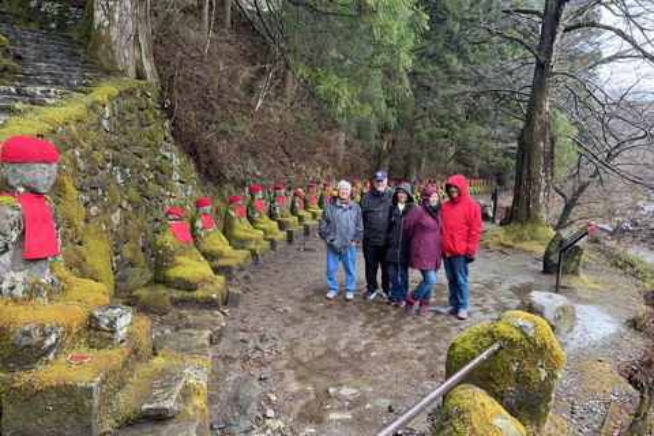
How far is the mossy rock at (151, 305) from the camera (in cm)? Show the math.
Edges: (136, 304), (171, 306)
Physical size ≈ 36.7 cm
Size in pixels = √((171 - 136)² + (306 - 304)²) = 35 px
Focal length ≈ 390 px
Distance from the camera = focal length × physical size / size in pixels = 390 × 36.7 / 35 = 408.9 cm
